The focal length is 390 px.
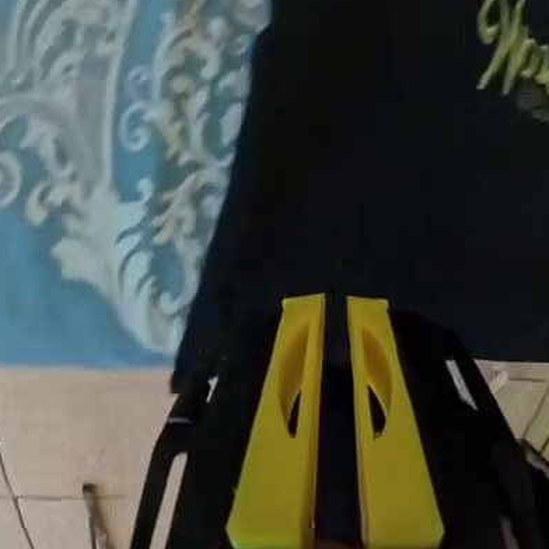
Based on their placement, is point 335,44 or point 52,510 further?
point 52,510

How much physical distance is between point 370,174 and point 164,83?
14.9 cm

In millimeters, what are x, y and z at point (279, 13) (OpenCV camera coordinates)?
(-3, -162, 216)

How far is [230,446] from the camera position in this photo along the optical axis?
75 mm

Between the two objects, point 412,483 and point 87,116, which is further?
point 87,116

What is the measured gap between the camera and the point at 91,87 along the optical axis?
0.649ft

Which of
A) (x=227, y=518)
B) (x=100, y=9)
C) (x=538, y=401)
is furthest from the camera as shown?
(x=538, y=401)

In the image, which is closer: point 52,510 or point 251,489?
point 251,489

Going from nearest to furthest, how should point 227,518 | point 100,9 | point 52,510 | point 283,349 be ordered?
point 227,518
point 283,349
point 100,9
point 52,510

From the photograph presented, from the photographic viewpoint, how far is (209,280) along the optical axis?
0.258 m

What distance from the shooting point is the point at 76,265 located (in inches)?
8.87

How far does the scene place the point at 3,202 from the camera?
19.9 centimetres

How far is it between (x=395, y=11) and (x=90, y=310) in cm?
28.3

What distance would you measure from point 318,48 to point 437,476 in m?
0.249

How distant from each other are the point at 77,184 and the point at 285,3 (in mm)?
163

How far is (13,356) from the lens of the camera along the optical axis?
23.0 centimetres

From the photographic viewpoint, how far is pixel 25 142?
194 mm

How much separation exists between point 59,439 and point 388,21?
0.954 m

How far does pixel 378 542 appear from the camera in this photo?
5.5cm

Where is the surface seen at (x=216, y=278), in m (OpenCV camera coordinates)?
(-0.039, 0.002, 0.260)

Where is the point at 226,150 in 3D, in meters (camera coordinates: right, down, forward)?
(-0.031, -0.076, 0.236)

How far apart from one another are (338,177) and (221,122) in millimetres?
86

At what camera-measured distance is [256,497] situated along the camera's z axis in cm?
6.4
